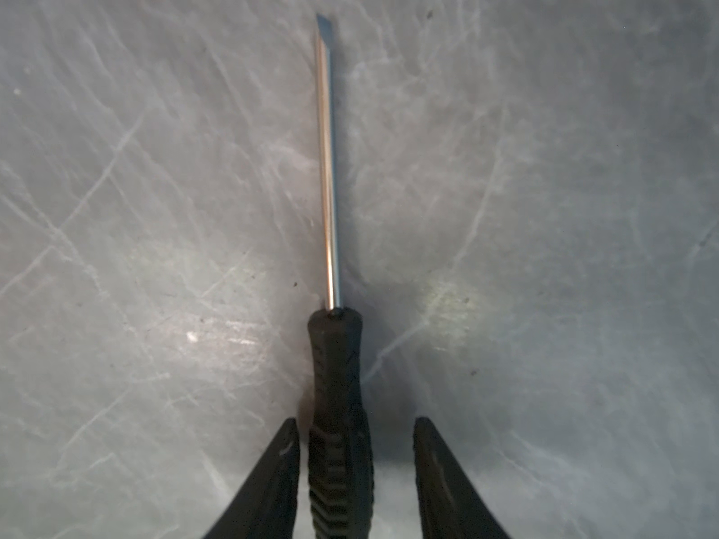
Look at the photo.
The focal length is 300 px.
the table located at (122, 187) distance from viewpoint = 8.3cm.
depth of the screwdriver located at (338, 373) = 8.4cm.
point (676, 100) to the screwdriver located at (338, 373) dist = 11.8cm.
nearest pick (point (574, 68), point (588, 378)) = Point (574, 68).
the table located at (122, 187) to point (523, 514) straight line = 16.5cm.
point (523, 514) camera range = 11.2cm.
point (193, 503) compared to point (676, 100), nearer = Point (676, 100).
